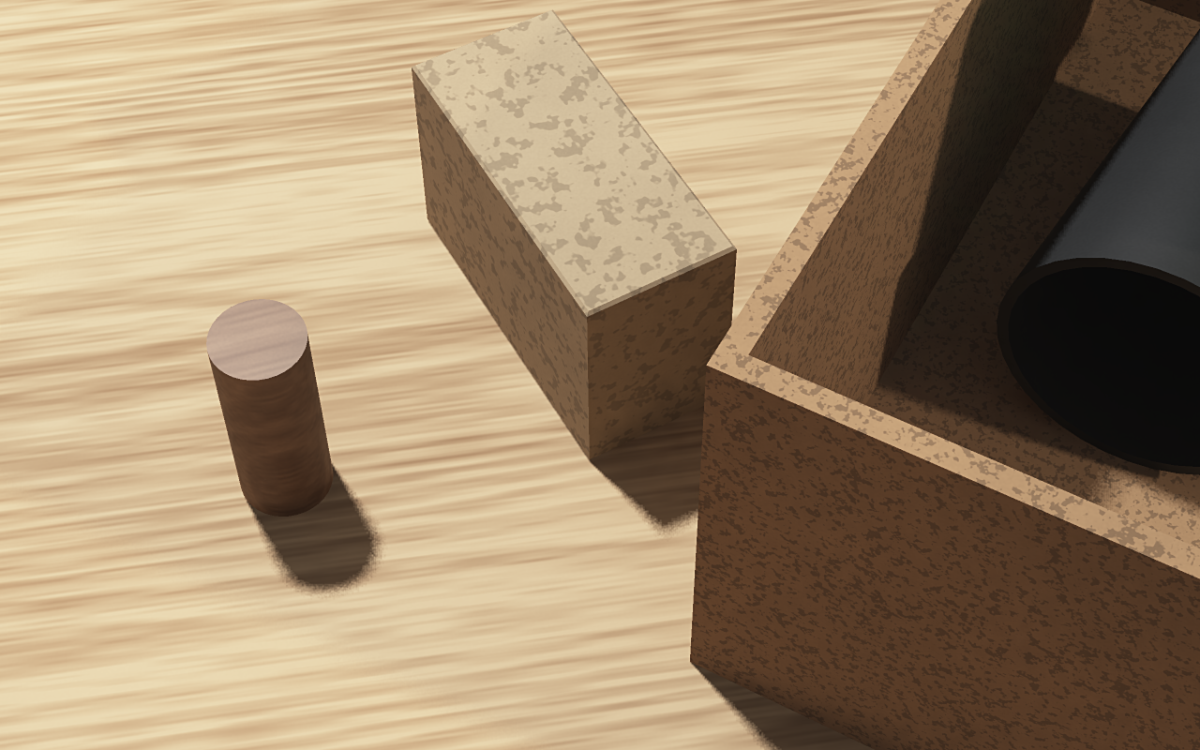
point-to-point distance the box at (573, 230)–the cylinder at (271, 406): 0.08 m.
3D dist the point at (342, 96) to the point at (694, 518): 0.17 m.
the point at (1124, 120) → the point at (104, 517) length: 0.30 m.
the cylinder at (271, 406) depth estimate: 0.52 m.
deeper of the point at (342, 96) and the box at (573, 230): The point at (342, 96).
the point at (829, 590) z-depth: 0.48 m.
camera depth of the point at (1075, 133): 0.63 m.
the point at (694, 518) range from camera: 0.56 m.
